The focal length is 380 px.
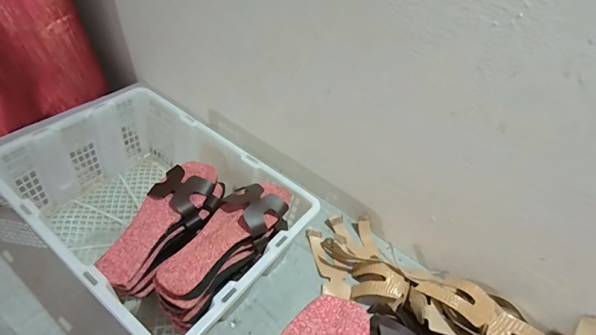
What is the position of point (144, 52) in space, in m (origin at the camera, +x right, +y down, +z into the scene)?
(-0.454, -0.337, 1.065)

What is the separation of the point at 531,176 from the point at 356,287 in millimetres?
334

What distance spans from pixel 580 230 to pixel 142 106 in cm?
80.4

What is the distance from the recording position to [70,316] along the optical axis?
570mm

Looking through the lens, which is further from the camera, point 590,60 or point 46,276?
point 46,276

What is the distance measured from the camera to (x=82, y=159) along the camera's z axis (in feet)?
2.415

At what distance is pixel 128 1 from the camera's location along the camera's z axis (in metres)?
1.012

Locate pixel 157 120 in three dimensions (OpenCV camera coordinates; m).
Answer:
(-0.319, -0.106, 0.814)

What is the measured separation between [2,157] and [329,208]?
0.646 metres

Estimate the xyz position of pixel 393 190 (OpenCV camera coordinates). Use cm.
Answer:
(17.6, 4.5, 74.4)

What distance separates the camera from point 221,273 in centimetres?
55.9

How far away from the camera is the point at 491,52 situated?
546mm

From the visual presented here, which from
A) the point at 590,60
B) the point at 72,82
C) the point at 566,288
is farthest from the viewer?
the point at 72,82

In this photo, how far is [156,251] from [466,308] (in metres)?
0.518

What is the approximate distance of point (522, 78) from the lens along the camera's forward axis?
1.772ft

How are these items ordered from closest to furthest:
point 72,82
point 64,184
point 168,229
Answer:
point 168,229
point 64,184
point 72,82

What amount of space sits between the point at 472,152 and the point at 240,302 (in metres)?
0.456

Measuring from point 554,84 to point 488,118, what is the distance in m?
0.087

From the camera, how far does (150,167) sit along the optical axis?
32.99 inches

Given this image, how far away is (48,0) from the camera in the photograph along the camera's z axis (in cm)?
89.3

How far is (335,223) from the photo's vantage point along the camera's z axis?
819 millimetres

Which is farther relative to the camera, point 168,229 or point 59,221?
point 59,221

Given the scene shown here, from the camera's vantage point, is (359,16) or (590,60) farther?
(359,16)
